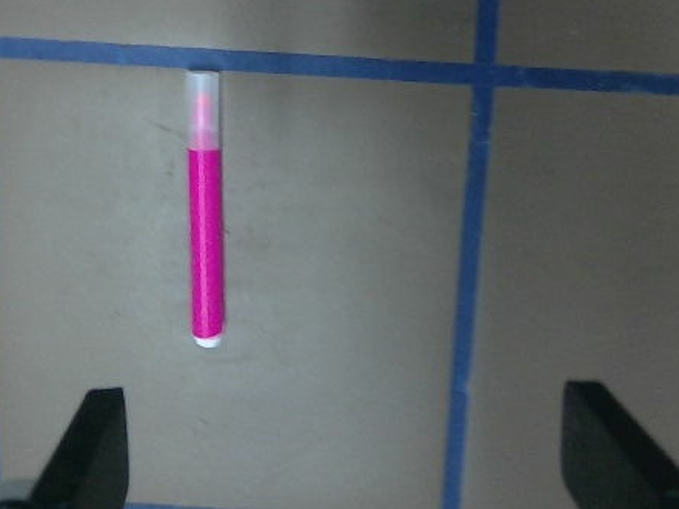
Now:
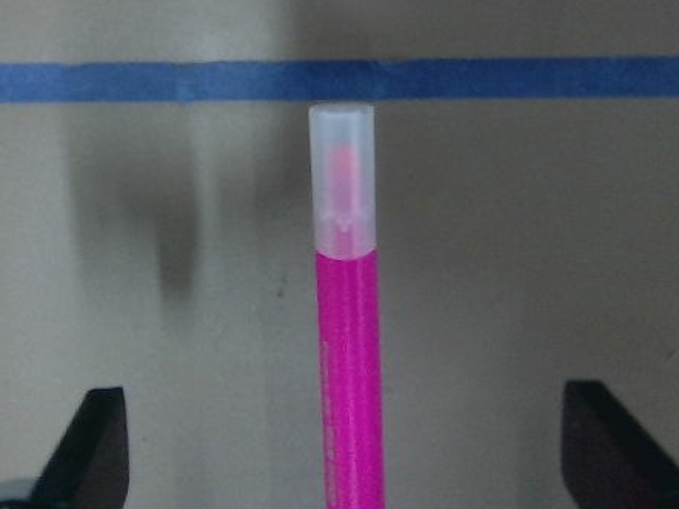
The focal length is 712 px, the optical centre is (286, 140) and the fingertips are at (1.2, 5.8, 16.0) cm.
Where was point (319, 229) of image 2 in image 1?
[188, 136]
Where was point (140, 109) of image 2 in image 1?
[98, 68]
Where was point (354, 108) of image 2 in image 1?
[209, 73]
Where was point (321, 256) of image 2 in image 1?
[190, 150]
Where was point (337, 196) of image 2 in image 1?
[198, 118]
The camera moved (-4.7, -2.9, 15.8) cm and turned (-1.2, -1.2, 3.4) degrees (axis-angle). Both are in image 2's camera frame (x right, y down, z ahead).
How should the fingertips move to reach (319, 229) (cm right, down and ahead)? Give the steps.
Match in image 1: (188, 136)
Lens distortion: small
Corrected for the turn = (188, 136) rotated by (1.2, 1.2, -3.4) degrees = (203, 126)
Shift in x = 203 - 319 = -116 px
Pixels from centre = 203 - 286 = -83 px
Depth = (focal length · move right - pixels from centre · move ahead) / shift = (712 · (-4.7) - (-83) · 15.8) / (-116) = (-3346.4 - (-1311.4)) / (-116) = -2035 / (-116) = 17.5 cm
Right of the camera = (x - centre x) · depth / focal length = (319 - 286) · 17.5 / 712 = 0.8 cm
Down from the camera = (y - centre y) · depth / focal length = (229 - 140) · 17.5 / 712 = 2.2 cm
Offset = (right, down, depth) - fingertips = (0.8, 2.2, 17.5) - (1.2, 5.8, 16.0) = (-0.4, -3.6, 1.5) cm
Is that point where the fingertips would close? no
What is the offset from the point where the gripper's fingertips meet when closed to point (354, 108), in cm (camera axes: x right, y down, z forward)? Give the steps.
Match in image 1: (209, 73)
Lens distortion: small
Corrected for the turn = (209, 73) rotated by (1.2, 1.2, -3.4) degrees = (220, 62)
Shift in x = 220 - 354 = -134 px
Pixels from centre = 220 - 286 = -66 px
Depth = (focal length · move right - pixels from centre · move ahead) / shift = (712 · (-4.7) - (-66) · 15.8) / (-134) = (-3346.4 - (-1042.8)) / (-134) = -2303.6 / (-134) = 17.2 cm
Right of the camera = (x - centre x) · depth / focal length = (354 - 286) · 17.2 / 712 = 1.6 cm
Down from the camera = (y - centre y) · depth / focal length = (108 - 140) · 17.2 / 712 = -0.8 cm
Offset = (right, down, depth) - fingertips = (1.6, -0.8, 17.2) - (1.2, 5.8, 16.0) = (0.4, -6.6, 1.2) cm
Is that point where the fingertips would close? no
